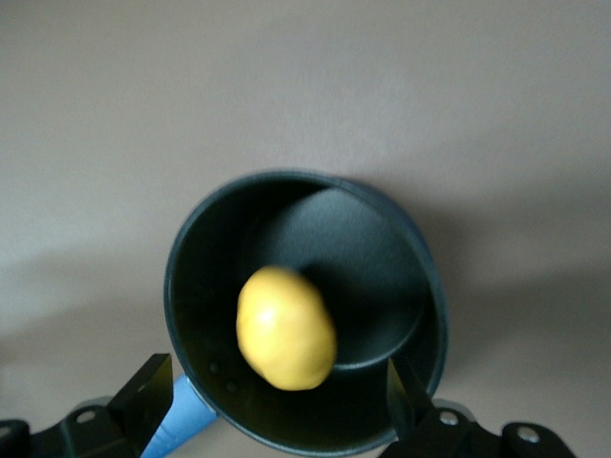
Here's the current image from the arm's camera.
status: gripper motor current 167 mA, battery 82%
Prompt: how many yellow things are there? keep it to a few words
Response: just one

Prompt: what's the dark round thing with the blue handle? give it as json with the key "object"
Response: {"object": "pot"}

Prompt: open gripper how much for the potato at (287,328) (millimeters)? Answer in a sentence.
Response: It measures about 67 mm.

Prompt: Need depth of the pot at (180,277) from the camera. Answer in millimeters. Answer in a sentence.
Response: That's 255 mm.

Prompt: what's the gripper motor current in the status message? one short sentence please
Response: the gripper motor current is 167 mA.

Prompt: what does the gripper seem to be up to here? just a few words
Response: gripping or handling a pot

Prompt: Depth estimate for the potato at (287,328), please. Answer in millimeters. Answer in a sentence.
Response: The depth is 236 mm.

